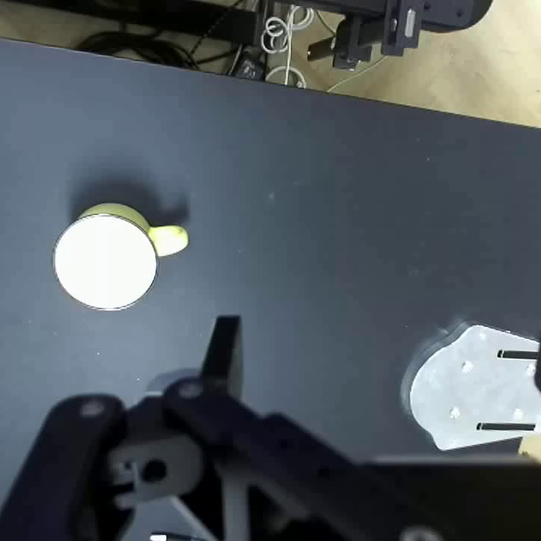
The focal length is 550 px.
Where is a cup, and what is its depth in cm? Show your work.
Position in the image: (108, 250)
Edge pixels: (77, 219), (152, 283)
Apparent size = sqrt((152 - 77)^2 + (283 - 219)^2) = 99 px
True size: about 9.0 cm
Distance = focal length * true size / apparent size = 550 * 9.0 / 99 = 50.0 cm
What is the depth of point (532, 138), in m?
0.68
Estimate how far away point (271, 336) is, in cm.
68.4
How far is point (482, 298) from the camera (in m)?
0.74
